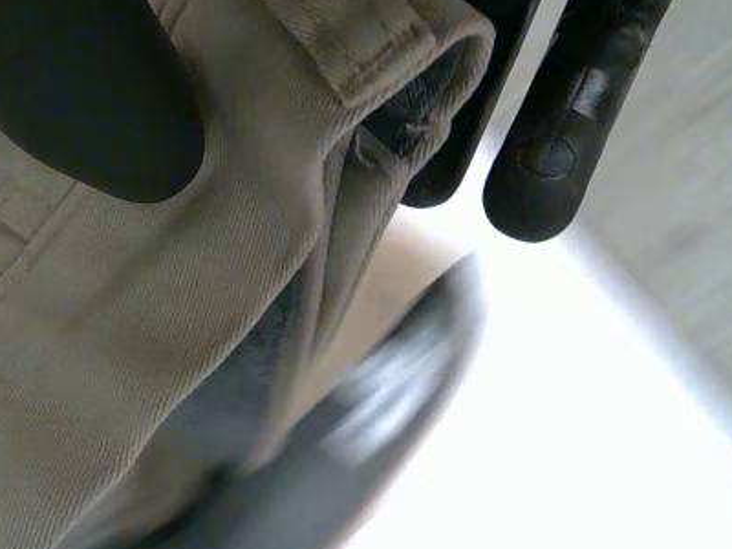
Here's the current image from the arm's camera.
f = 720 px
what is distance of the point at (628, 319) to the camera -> 25.7 inches or so.
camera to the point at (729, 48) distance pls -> It's about 25.0 inches away.
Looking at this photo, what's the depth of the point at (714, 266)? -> I'd say 26.6 inches.
